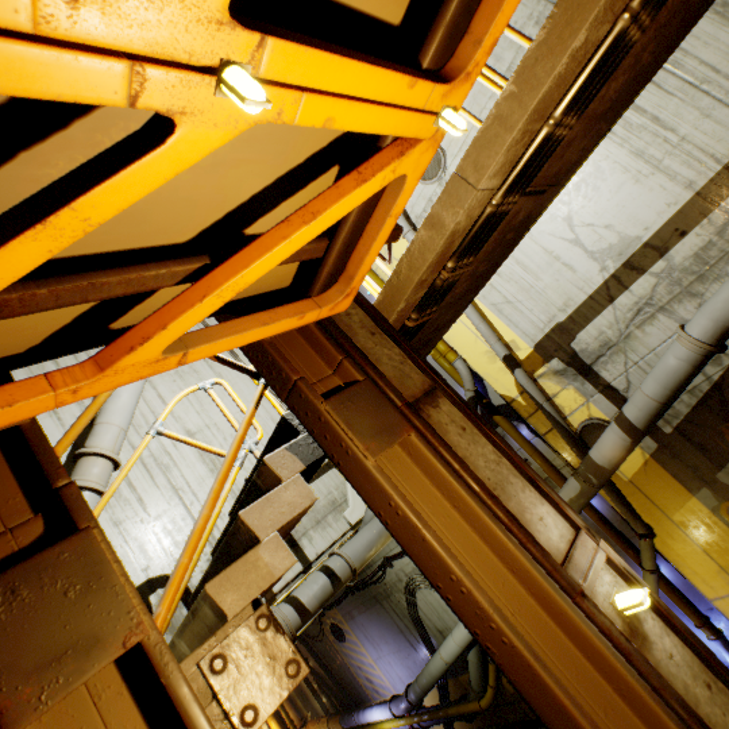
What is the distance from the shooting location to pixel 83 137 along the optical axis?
128cm

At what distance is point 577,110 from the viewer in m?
2.85

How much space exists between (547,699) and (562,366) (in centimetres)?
735

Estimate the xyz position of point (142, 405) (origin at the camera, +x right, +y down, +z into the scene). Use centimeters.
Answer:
(-436, 80, 838)

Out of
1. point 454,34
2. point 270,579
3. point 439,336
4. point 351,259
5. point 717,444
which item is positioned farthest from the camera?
point 717,444

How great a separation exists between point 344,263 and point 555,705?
2.48 metres

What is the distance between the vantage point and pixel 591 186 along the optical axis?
24.3 feet

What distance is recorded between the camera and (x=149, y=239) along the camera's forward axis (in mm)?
1732

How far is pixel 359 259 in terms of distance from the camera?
241 centimetres

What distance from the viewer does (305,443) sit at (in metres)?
3.44

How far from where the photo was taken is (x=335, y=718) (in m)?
17.8

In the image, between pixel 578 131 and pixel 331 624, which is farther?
pixel 331 624

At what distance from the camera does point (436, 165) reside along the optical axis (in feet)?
29.3

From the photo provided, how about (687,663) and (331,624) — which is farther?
(331,624)

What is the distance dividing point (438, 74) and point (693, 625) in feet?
38.7

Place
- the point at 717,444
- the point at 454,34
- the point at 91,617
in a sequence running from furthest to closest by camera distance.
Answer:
the point at 717,444
the point at 454,34
the point at 91,617

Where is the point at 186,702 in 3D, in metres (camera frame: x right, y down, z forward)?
(-0.62, 1.17, 1.52)

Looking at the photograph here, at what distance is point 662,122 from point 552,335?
12.5 ft

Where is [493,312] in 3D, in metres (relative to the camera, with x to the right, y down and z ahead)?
(2.73, -1.12, 9.25)

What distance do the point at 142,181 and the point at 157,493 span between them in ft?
24.8

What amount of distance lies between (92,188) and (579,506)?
9027 mm

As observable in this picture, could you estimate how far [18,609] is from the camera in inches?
57.4
